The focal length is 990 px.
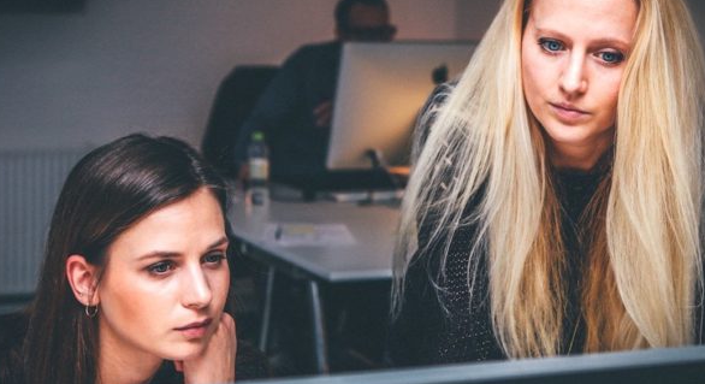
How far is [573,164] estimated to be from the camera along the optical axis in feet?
4.32

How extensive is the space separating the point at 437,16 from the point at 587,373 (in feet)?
16.8

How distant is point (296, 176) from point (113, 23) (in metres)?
1.90

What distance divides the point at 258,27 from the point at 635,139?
4.08 metres

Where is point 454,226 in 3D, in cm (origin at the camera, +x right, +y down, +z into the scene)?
(13, 4, 127)

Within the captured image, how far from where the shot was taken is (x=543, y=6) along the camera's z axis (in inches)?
45.7

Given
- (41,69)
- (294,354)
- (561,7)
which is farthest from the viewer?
(41,69)

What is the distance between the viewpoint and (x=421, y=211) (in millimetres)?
1362

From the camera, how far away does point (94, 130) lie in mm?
4931

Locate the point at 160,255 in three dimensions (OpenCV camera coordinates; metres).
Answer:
(-0.24, 0.08, 1.22)

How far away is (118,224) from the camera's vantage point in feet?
4.08

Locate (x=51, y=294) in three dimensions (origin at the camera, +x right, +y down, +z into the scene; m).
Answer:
(-0.39, 0.13, 1.28)

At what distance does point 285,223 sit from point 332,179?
61cm

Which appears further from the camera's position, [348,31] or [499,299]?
[348,31]

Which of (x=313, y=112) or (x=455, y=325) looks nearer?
(x=455, y=325)

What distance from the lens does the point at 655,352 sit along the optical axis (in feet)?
1.63

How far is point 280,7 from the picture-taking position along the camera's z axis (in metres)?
5.12

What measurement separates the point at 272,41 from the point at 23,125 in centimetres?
131

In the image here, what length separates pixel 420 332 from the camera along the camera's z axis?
1.41m

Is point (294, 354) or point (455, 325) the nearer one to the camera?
point (455, 325)

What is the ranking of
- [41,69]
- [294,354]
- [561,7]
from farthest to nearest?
1. [41,69]
2. [294,354]
3. [561,7]

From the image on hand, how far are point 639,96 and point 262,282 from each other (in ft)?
7.81

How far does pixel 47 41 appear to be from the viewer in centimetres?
479
